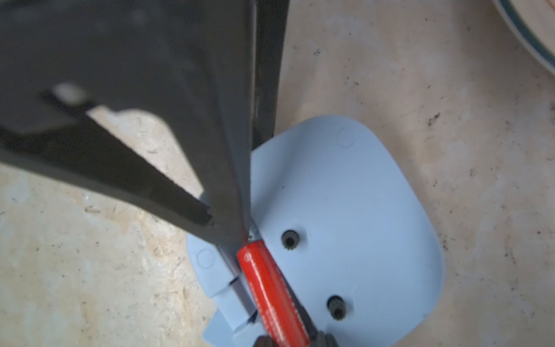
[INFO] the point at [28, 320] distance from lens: 14.3 cm
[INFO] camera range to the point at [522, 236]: 12.3 cm
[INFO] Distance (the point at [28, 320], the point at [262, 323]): 14.1 cm
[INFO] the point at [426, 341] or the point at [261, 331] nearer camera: The point at [261, 331]
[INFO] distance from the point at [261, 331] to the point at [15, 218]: 15.1 cm
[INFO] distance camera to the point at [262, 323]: 9.4 cm
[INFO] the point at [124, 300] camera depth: 14.0 cm
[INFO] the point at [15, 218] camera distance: 14.8 cm
